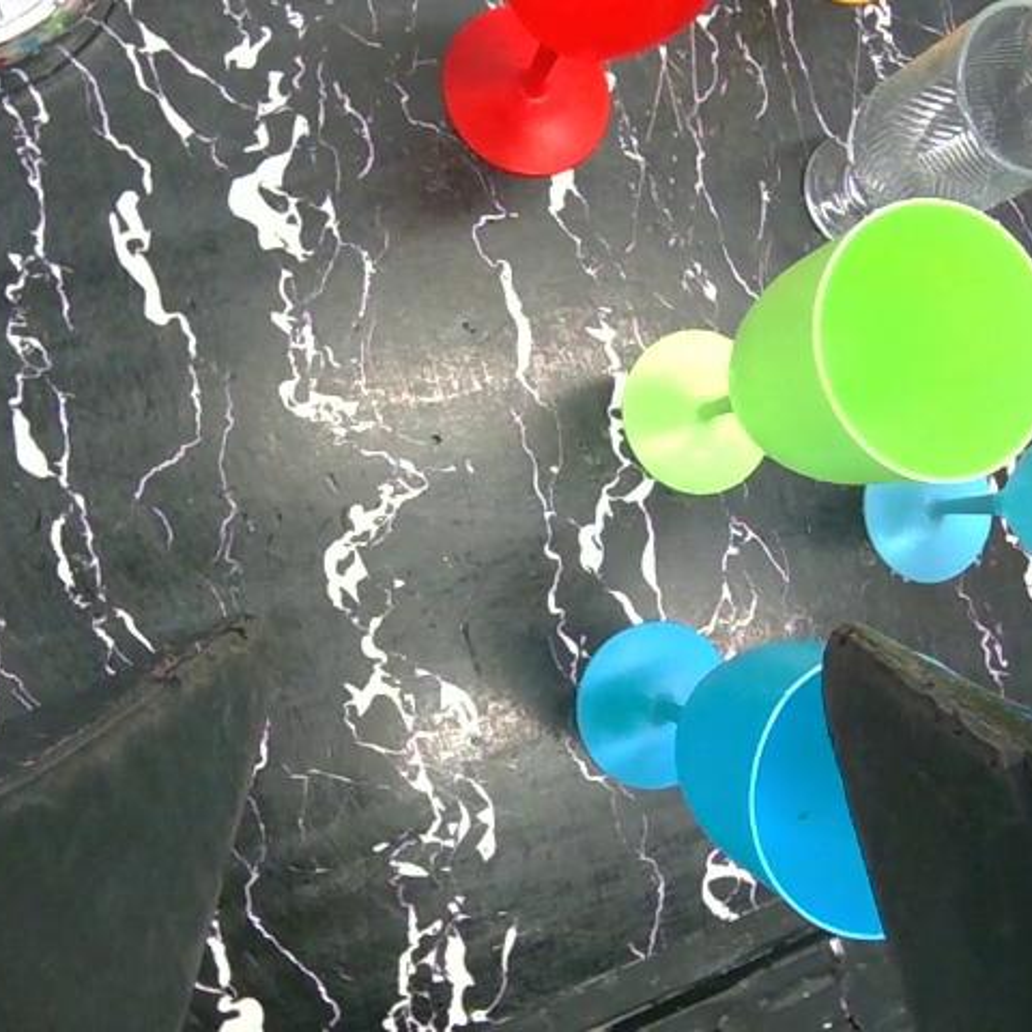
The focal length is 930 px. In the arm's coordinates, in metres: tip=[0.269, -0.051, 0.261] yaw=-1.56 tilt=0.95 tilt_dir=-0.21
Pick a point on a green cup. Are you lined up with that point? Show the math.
Green cup: pixel (893, 353)
Going straight down, the gripper lands at: (369, 590)
Error right in the picture ≈ 0.163 m
Error up in the picture ≈ 0.084 m
Picture right, in the arm's axes = (cos(yaw), sin(yaw)) = (cos(-1.56), sin(-1.56)) = (0.011, -1.000)
Picture up, in the arm's axes = (-sin(yaw), cos(yaw)) = (1.000, 0.011)
Move = error right × picture right + error up × picture up = 0.163 × (0.011, -1.000) + 0.084 × (1.000, 0.011) = (0.086, -0.162) m
New position = tip + move = (0.269, -0.051) + (0.086, -0.162) = (0.355, -0.213) m
Distance to move = √(0.086² + (-0.162)²) = 0.183 m
Lined up (within 0.02 m)? 0.183 ≥ 0.02, so no
